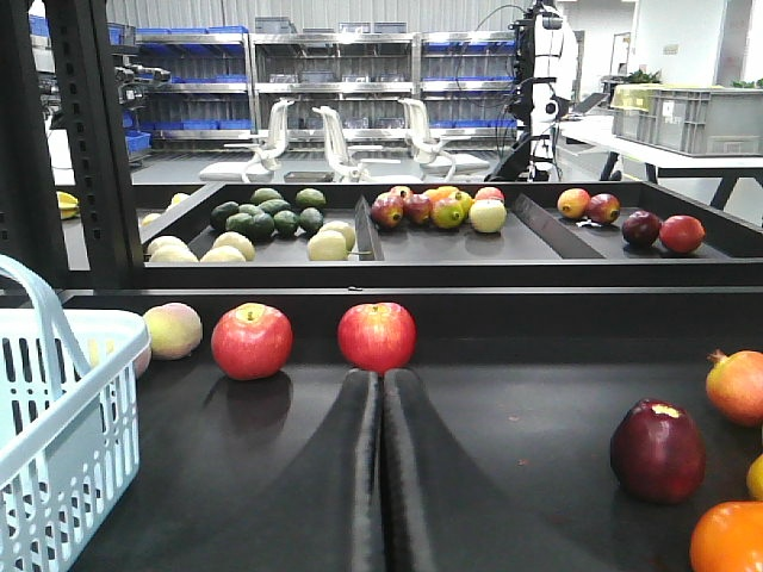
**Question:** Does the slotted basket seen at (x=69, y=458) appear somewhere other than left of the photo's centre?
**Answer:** no

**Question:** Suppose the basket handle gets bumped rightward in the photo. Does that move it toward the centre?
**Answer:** yes

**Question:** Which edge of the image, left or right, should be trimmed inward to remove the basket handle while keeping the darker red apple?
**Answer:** left

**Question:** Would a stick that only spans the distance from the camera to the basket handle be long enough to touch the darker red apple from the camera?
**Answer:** no

